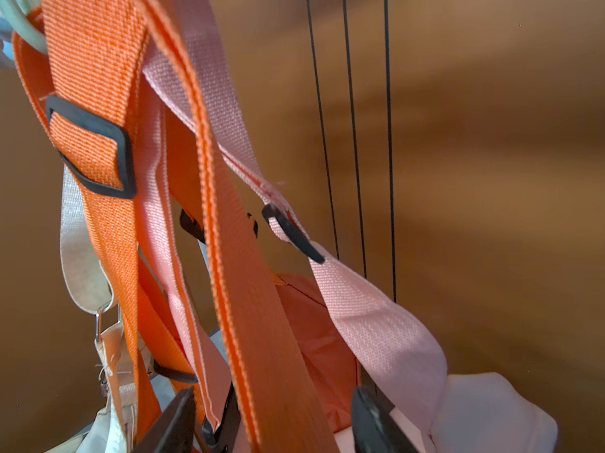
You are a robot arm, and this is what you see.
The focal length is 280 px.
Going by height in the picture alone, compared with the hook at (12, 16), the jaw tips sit lower.
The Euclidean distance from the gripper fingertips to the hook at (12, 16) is 166 millimetres.
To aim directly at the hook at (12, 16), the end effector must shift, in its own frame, up.
